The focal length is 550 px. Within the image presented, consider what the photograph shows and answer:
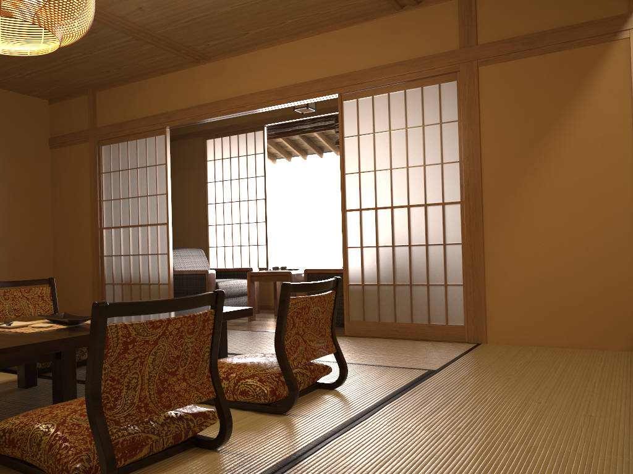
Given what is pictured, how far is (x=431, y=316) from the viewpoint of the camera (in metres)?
6.88

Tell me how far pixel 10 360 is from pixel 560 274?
3.15 m

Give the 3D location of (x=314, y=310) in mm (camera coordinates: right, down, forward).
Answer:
(-10, 275, 2420)

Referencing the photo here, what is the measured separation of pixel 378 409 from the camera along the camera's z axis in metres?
2.29

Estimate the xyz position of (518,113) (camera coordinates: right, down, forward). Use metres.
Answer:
(1.37, -0.91, 3.70)

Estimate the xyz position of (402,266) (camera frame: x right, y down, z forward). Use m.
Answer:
(1.10, 0.23, 6.99)

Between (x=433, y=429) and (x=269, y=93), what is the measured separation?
3.45 meters

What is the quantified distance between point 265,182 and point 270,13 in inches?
111

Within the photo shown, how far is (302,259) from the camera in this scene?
1368cm

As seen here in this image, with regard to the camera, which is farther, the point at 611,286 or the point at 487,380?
the point at 611,286

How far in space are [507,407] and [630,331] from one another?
63.2 inches

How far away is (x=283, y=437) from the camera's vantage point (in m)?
1.98

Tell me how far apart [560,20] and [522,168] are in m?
0.98

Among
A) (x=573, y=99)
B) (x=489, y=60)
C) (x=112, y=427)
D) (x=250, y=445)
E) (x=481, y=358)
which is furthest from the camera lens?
(x=489, y=60)

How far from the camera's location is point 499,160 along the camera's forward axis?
3.77 m

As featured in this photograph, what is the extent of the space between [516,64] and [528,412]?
2487 mm

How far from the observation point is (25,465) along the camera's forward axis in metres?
1.69

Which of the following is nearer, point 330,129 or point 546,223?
point 546,223

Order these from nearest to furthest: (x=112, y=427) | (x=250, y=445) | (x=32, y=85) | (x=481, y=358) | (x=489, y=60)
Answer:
(x=112, y=427) < (x=250, y=445) < (x=481, y=358) < (x=489, y=60) < (x=32, y=85)

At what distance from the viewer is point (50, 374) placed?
3198mm

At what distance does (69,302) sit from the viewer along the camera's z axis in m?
6.09

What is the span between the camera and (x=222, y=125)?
280 inches
